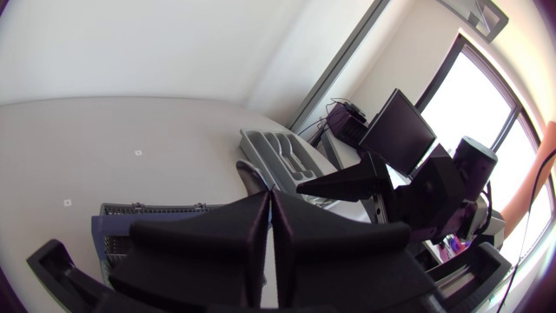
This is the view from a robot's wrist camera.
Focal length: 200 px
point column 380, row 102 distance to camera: 74.1 inches
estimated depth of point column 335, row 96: 69.0 inches
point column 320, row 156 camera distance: 38.5 inches
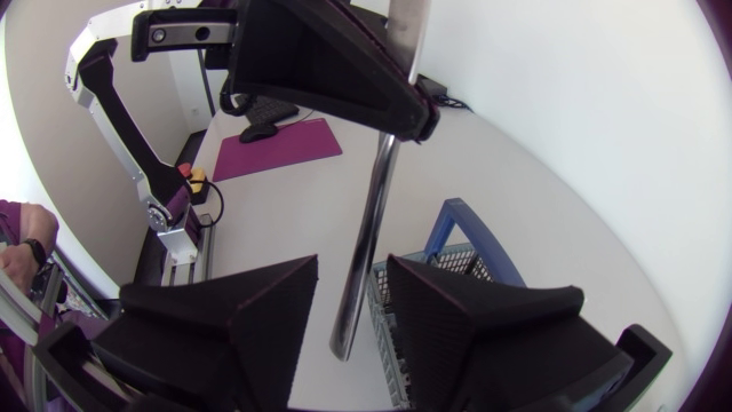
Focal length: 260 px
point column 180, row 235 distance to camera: 13.7 inches
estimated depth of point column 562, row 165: 22.6 inches
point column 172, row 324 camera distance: 1.4 inches
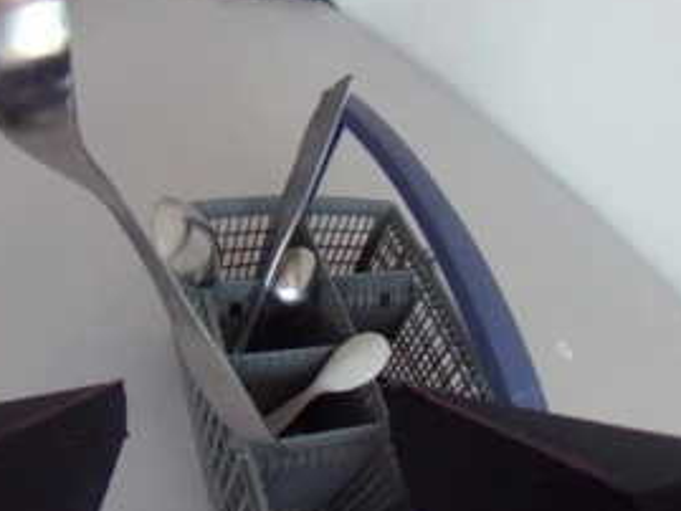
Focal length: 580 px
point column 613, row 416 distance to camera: 19.2 inches
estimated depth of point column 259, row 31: 33.7 inches
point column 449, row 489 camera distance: 3.4 inches
